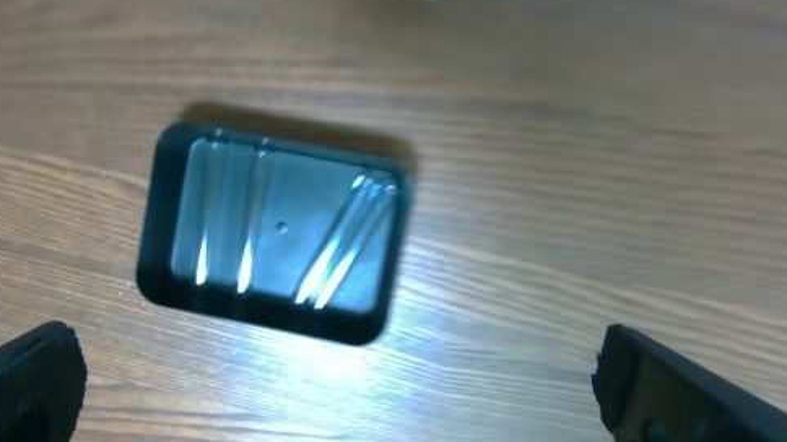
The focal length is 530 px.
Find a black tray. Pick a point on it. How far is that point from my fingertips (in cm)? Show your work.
Where the fingertips would meet: at (342, 353), depth ≈ 9.8 cm
Black tray: at (153, 249), depth ≈ 38.8 cm
Ahead = object depth − fingertip depth = 38.8 − 9.8 = 29.0 cm
Right of the fingertips ≈ -13.7 cm
Down from the fingertips ≈ 1.0 cm
Total distance = √(ahead² + right² + down²) = √(29.0² + (-13.7)² + 1.0²) = 32.1 cm
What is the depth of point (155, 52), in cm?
40.0
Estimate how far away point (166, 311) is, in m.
0.41
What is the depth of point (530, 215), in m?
0.39
